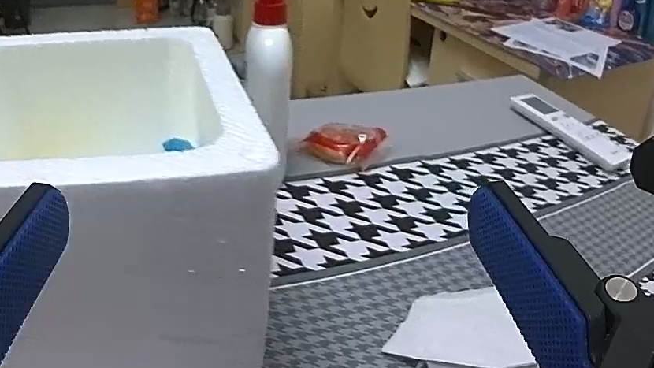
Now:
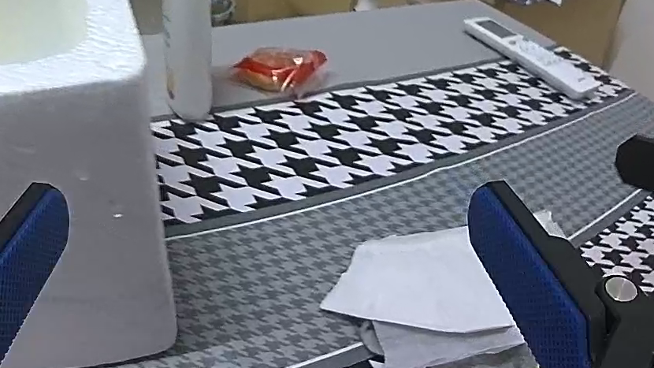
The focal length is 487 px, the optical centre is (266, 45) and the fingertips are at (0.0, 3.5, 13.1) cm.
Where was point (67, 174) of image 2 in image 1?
[210, 239]
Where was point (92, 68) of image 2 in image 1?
[239, 159]
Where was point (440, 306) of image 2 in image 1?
[483, 348]
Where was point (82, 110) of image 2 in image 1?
[232, 193]
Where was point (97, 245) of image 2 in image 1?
[214, 293]
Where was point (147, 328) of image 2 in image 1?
[241, 365]
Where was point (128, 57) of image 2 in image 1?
[265, 151]
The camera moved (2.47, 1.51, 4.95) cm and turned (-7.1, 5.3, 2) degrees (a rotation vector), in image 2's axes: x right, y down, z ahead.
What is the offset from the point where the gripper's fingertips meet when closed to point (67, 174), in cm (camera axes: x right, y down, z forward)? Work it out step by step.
Match in image 1: (210, 239)
Lens distortion: too large to triangulate
Depth by eye ~ 14.0 cm
Right of the camera ~ -6.2 cm
Down from the camera ~ 4.1 cm
Offset = (right, down, depth) - fingertips = (-6.2, 4.1, 14.0) - (0.0, 3.5, 13.1) = (-6.2, 0.6, 0.9) cm
Between the fingers? no
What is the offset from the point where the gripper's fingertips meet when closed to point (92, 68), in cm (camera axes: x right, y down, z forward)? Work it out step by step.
Match in image 1: (239, 159)
Lens distortion: too large to triangulate
Depth by eye ~ 13.5 cm
Right of the camera ~ -5.0 cm
Down from the camera ~ 0.7 cm
Offset = (right, down, depth) - fingertips = (-5.0, 0.7, 13.5) - (0.0, 3.5, 13.1) = (-5.0, -2.8, 0.4) cm
Between the fingers? no
